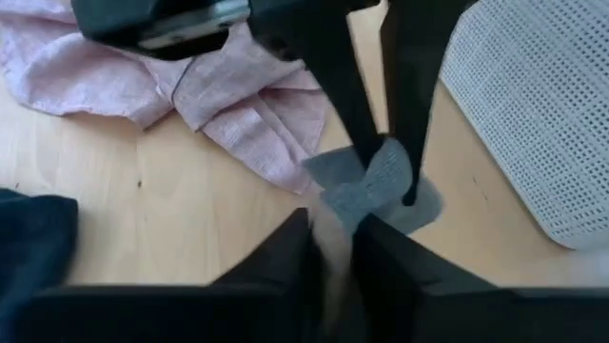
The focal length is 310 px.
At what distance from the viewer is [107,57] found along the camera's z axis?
0.243 m

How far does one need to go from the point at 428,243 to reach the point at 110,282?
0.204 m

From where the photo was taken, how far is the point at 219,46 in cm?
15.3

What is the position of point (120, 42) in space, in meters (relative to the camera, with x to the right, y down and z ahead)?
(-0.064, -0.045, 0.105)

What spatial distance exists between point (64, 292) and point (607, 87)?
0.263 metres

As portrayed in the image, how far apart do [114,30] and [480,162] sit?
275mm

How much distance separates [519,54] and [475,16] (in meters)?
0.054

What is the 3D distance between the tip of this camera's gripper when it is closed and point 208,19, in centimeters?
9.0

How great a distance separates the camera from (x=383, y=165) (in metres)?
0.108

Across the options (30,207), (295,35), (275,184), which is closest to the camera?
(295,35)

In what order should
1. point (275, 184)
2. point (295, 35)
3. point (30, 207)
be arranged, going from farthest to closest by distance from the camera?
point (275, 184), point (30, 207), point (295, 35)

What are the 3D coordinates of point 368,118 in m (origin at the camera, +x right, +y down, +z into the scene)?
(0.023, -0.020, 0.112)

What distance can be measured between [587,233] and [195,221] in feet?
0.877

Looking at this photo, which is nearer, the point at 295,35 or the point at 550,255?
the point at 295,35

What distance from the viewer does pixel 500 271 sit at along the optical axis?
217 mm

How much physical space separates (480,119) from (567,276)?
13.8 cm

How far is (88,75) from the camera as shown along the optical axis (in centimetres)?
23.4

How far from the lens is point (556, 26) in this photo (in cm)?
20.1

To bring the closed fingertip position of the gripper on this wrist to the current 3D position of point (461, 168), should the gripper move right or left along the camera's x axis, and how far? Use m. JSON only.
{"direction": "right", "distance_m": 0.122}

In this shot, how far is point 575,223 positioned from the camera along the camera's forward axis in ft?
0.699

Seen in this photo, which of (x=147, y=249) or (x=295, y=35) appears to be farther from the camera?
(x=147, y=249)

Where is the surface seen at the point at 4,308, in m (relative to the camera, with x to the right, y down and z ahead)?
(-0.139, 0.063, 0.141)

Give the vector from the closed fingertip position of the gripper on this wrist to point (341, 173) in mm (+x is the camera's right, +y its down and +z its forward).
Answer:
(4, -18, 12)

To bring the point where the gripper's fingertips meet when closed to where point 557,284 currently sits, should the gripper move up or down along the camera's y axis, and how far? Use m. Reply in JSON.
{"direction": "down", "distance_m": 0.062}

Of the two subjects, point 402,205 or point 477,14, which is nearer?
point 402,205

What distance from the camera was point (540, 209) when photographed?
235mm

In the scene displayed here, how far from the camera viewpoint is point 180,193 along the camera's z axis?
206mm
